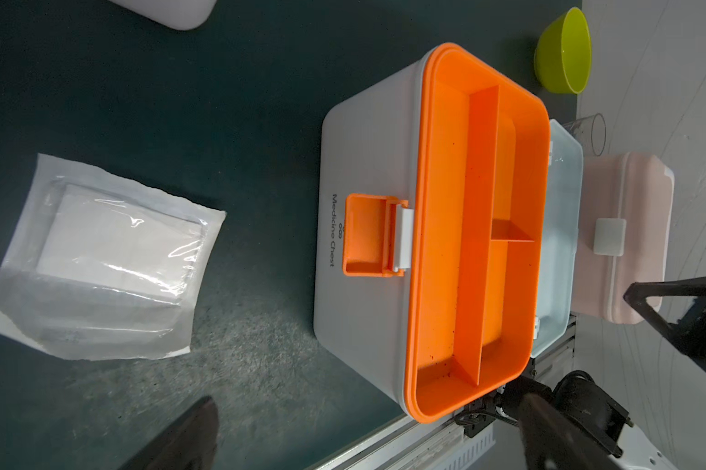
is the orange insert at (484,133) more right than the gripper fingers
Yes or no?

Yes

What distance along the pointing axis separates the jaws from the orange insert at (484,133) in meters? Number only.

0.174

Using the camera on my hand, how far up or down is the orange insert at (484,133) from where I point in meters? Number only. Positive means up.

0.054

